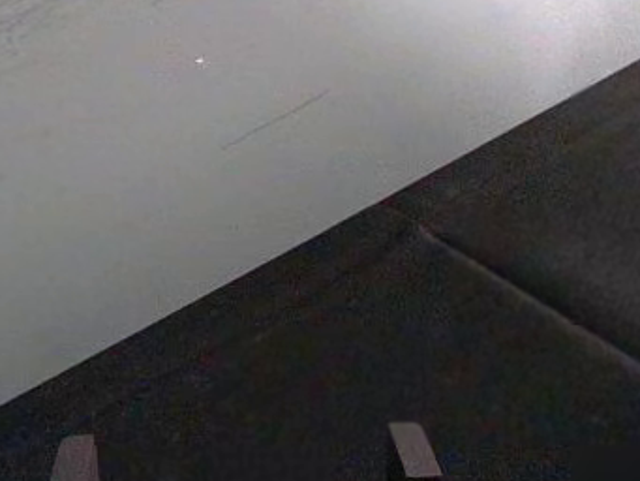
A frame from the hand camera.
The z-distance from the camera to pixel column 126, row 38 is 628 mm.
Pixel column 368, row 132 and pixel column 288, row 438 sit about 501 mm from each other.
Measured from the camera, pixel column 492, row 47 is 813 mm away.
Between pixel column 537, row 72 and pixel column 288, row 438, the one lying at greater depth is pixel column 537, row 72.
The 3D distance between pixel column 492, row 47 and pixel column 537, row 72 comes to 73 mm.
Pixel column 368, row 132 sits 782 mm from the camera.
The distance from the camera to pixel column 335, row 44 comes out to 724 mm.
